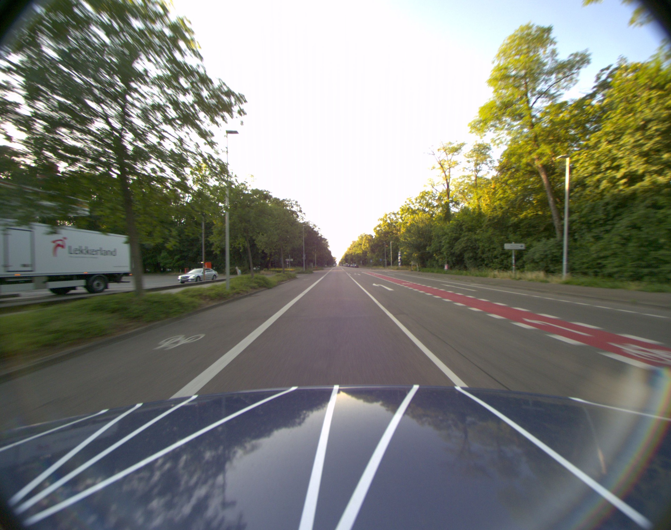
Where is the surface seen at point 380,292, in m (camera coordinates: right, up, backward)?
(2.44, -1.37, -13.11)

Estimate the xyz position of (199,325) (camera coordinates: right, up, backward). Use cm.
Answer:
(-407, -172, -698)

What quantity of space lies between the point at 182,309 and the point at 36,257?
33.3ft

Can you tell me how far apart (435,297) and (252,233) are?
1176 cm

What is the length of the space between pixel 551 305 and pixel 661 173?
12.9m

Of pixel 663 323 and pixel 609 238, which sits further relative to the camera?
pixel 609 238

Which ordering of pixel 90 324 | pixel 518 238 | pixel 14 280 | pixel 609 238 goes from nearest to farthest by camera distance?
pixel 90 324, pixel 14 280, pixel 609 238, pixel 518 238

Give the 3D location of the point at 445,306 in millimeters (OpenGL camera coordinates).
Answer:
(4036, -1442, -8750)

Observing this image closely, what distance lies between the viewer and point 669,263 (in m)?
11.0

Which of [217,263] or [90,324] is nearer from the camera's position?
[90,324]

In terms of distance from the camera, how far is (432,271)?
3752 centimetres

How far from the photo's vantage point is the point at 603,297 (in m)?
10.8

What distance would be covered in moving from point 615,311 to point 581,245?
51.7 ft

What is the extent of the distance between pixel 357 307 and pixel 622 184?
1995cm

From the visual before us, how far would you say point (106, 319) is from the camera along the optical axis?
5.94 metres

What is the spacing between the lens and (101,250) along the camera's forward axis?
14467 mm

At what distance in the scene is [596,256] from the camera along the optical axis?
1461 cm

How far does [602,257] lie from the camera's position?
48.4 ft

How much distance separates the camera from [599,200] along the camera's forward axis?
17.8 m

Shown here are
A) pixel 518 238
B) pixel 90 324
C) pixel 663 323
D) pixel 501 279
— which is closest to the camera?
pixel 90 324

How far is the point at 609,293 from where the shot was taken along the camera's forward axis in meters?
11.7

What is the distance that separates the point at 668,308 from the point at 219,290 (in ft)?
57.5

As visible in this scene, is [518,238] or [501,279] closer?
[501,279]
